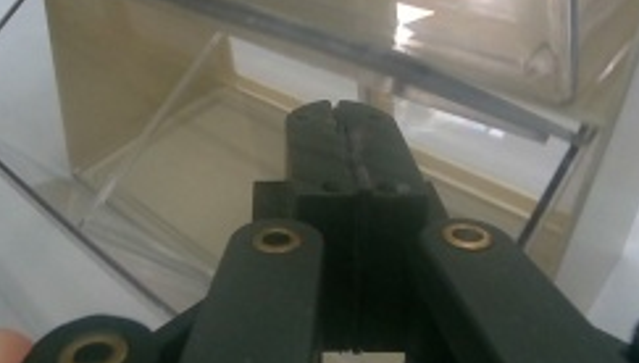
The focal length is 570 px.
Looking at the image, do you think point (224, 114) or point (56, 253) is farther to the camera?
point (224, 114)

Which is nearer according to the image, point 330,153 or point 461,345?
point 461,345

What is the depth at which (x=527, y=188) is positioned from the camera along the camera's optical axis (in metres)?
0.294

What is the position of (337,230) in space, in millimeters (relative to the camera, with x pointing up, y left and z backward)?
(-7, -3, -86)

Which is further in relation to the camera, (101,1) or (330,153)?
(101,1)

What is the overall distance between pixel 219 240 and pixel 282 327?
23.0cm

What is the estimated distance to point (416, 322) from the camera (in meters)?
0.083

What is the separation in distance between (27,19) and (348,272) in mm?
276

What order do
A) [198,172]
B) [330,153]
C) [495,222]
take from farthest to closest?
[198,172] > [495,222] > [330,153]

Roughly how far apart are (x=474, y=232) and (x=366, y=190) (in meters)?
0.017

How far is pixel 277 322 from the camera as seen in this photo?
0.202ft

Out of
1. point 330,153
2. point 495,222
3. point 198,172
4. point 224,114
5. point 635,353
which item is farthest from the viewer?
point 224,114

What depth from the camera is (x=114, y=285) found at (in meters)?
0.271

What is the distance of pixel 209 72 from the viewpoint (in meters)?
0.369

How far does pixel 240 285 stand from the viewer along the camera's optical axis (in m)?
0.068

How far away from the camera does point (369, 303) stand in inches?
3.42

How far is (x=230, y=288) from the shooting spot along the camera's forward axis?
6.7 centimetres

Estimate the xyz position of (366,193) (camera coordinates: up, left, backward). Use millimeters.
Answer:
(-2, -7, -85)

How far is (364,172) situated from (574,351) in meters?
0.043

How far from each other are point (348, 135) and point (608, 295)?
0.637 feet

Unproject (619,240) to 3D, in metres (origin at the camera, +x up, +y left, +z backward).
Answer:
(-0.024, -0.124, -0.243)

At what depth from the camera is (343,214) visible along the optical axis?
0.086 metres
